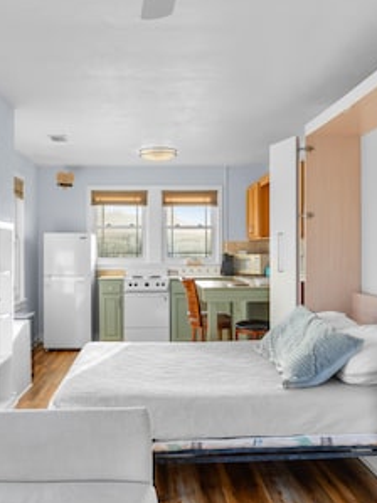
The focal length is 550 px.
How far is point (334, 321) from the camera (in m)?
3.584
